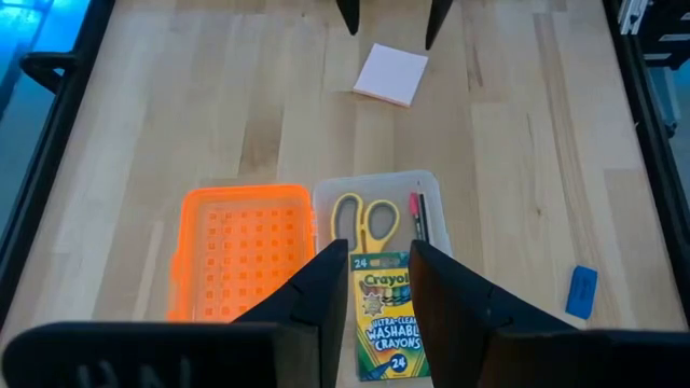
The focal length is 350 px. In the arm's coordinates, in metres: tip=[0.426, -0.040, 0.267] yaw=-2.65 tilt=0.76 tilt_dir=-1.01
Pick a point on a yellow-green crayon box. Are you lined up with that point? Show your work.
Yellow-green crayon box: pixel (385, 317)
Where the gripper would land if lowered vertically: (376, 316)
Gap right in the picture ≈ 0.008 m
Gap up in the picture ≈ -0.001 m
Picture right, in the arm's axes = (cos(yaw), sin(yaw)) = (cos(-2.65), sin(-2.65)) = (-0.882, -0.472)
Picture up, in the arm's axes = (-sin(yaw), cos(yaw)) = (0.472, -0.882)
Move = gap right × picture right + gap up × picture up = 0.008 × (-0.882, -0.472) + (-0.001) × (0.472, -0.882) = (-0.008, -0.003) m
New position = tip + move = (0.426, -0.040) + (-0.008, -0.003) = (0.418, -0.043) m
Distance to move = √((-0.008)² + (-0.003)²) = 0.009 m
Lined up (within 0.02 m)? 0.009 < 0.02, so yes
